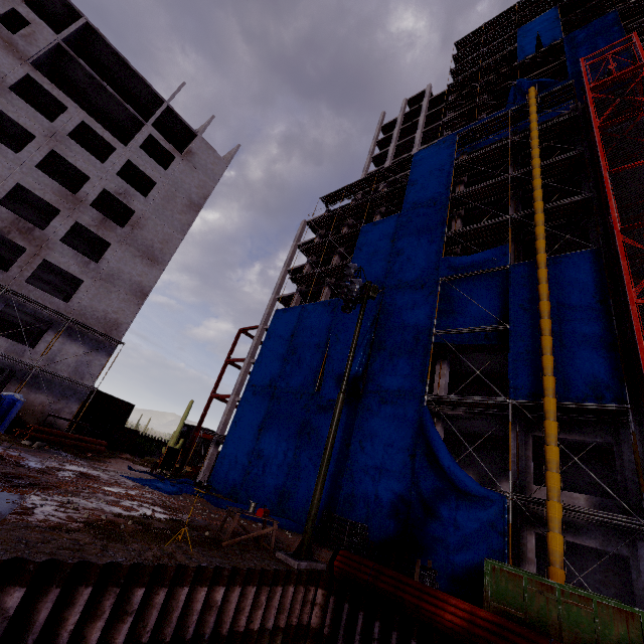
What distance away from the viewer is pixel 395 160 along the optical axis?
145 ft

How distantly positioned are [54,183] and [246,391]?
73.3 ft

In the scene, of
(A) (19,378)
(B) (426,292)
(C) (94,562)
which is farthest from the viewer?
(A) (19,378)

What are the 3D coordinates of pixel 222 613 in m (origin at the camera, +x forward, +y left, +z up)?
(7.56, 2.33, -6.84)

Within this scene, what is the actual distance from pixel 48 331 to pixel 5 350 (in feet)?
8.72

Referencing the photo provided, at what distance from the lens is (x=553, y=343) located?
587 inches

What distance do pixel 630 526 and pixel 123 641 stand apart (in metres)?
16.0

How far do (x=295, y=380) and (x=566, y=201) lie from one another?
2047cm

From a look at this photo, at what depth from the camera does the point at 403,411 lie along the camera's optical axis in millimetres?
17703

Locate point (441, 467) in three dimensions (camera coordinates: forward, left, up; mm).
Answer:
(14727, -5453, -6650)

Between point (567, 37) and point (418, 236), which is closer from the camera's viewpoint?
point (418, 236)

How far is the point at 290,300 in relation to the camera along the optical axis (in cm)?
3606

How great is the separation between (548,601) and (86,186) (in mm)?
37009

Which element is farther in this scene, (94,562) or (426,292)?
(426,292)

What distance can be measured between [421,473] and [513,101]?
122 ft

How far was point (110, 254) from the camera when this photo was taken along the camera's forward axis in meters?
27.8

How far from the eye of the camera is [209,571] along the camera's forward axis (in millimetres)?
7316

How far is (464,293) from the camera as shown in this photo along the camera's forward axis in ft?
64.9

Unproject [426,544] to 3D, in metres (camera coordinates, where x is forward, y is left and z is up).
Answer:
(13.75, -4.45, -9.52)

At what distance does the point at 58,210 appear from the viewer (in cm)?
2555

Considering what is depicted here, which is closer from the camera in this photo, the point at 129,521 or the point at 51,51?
the point at 129,521

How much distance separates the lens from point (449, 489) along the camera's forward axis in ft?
47.2

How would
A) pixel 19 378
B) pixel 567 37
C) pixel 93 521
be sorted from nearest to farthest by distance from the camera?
pixel 93 521, pixel 19 378, pixel 567 37
